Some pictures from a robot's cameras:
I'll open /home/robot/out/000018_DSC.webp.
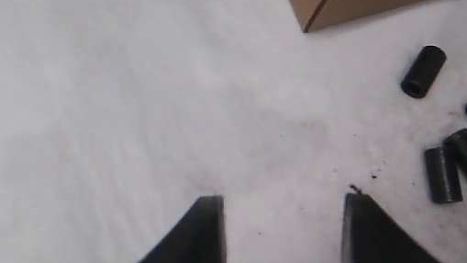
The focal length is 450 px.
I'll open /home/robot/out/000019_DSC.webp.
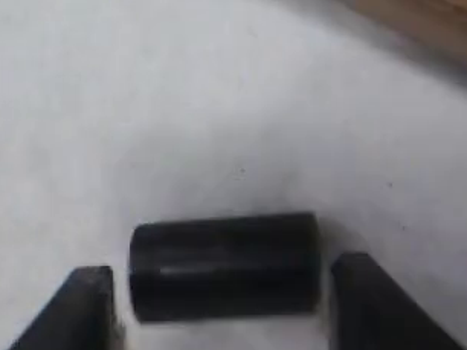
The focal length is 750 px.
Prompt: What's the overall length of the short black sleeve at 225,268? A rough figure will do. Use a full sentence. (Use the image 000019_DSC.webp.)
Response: The real-world length of the short black sleeve at 225,268 comes to approximately 0.03 metres.

